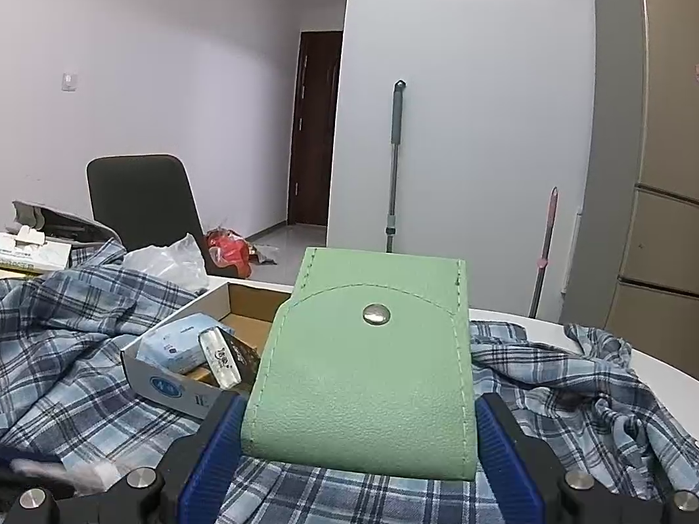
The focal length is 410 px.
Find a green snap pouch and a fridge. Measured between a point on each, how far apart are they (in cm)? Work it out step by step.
Green snap pouch: at (362, 383), depth ≈ 12.3 cm
Fridge: at (673, 235), depth ≈ 81.7 cm
Gap across the image ≈ 85.7 cm
Depth gap = 81.7 - 12.3 = 69.4 cm
Straight-line distance = √(gap across the image² + depth gap²) = √(85.7² + 69.4²) = 110.3 cm
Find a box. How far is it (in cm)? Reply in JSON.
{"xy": [246, 308], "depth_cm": 45.7}
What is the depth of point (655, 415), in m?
0.24
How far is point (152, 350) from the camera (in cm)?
29.5
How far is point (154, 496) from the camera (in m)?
0.07
